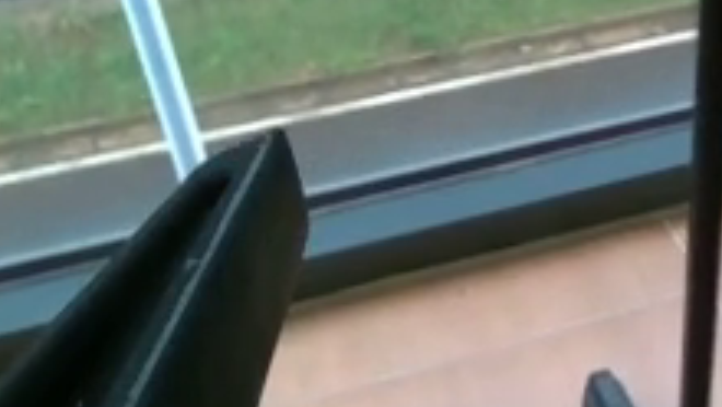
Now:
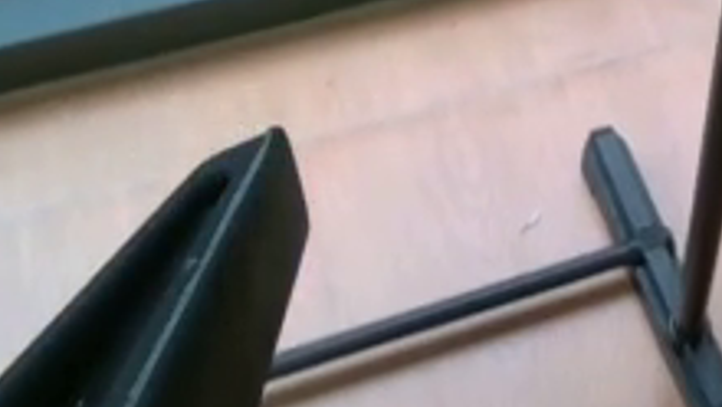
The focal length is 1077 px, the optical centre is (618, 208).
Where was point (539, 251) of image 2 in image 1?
out of view
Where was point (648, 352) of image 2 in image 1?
out of view
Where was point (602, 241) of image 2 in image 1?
out of view
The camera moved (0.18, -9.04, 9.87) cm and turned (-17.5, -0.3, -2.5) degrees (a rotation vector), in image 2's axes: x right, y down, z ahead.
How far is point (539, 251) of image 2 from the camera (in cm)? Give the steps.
In image 1: out of view, so can't triangulate
Estimated depth: about 86.9 cm
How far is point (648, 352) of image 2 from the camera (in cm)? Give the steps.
In image 1: out of view, so can't triangulate
Estimated depth: about 83.7 cm
